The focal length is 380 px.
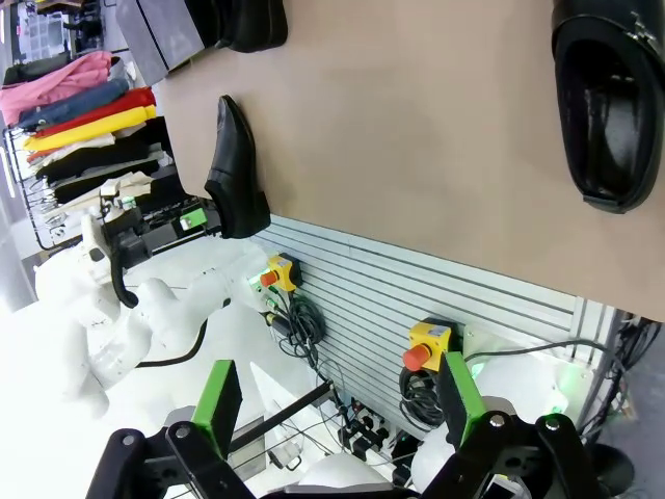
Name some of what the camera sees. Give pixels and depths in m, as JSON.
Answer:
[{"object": "stand", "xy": [156, 36], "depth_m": 0.661}]

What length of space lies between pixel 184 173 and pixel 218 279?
33.1 centimetres

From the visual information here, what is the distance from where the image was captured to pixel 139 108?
170.0 centimetres

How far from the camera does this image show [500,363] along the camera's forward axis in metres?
0.548

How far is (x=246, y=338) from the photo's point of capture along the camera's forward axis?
1.482m

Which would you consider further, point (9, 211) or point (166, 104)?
point (9, 211)

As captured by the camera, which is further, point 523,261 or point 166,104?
point 166,104

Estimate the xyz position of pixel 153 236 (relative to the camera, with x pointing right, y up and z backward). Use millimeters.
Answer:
(-284, 31, -554)

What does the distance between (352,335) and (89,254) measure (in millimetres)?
646

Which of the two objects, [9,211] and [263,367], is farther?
[9,211]

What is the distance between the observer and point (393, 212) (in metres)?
0.477

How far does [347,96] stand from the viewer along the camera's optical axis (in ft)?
1.495

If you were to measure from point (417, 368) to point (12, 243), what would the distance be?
326.6 centimetres

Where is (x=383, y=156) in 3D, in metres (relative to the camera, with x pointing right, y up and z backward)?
(0.063, 0.123, -0.453)

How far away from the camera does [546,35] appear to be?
246 mm

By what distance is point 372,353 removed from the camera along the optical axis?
905 millimetres

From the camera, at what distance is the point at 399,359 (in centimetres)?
82.4

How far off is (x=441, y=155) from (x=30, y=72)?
2.157 metres
